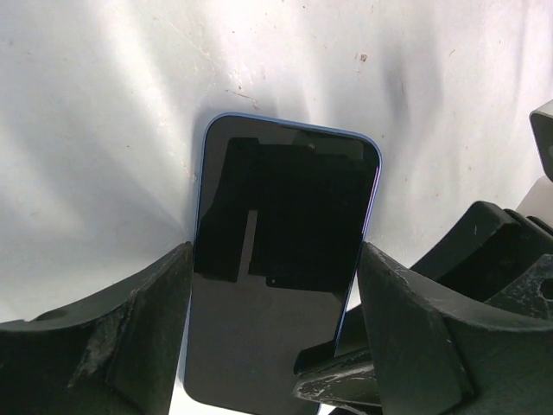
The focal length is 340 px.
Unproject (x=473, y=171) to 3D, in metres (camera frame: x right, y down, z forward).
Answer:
(0.153, -0.030, 0.264)

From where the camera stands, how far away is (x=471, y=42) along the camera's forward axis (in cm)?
21.2

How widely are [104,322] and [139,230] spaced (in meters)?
0.071

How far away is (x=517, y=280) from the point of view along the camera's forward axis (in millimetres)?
133

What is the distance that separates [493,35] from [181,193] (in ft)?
0.746

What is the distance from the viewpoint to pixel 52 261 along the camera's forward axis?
125 millimetres

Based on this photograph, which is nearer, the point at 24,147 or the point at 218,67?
the point at 24,147

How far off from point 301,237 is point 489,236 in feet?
0.279

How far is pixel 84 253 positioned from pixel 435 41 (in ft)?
0.695

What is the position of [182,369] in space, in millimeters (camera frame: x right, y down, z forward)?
(-50, 82, 173)

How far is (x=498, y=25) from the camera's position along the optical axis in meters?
0.221

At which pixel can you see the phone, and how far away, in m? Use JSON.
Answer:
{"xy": [285, 225], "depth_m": 0.151}

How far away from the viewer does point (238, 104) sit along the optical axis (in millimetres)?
144

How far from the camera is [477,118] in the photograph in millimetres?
243

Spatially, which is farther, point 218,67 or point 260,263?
point 260,263

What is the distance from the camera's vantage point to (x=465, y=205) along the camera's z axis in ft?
0.898

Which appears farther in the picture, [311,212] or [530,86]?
[530,86]

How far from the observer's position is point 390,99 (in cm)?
19.1
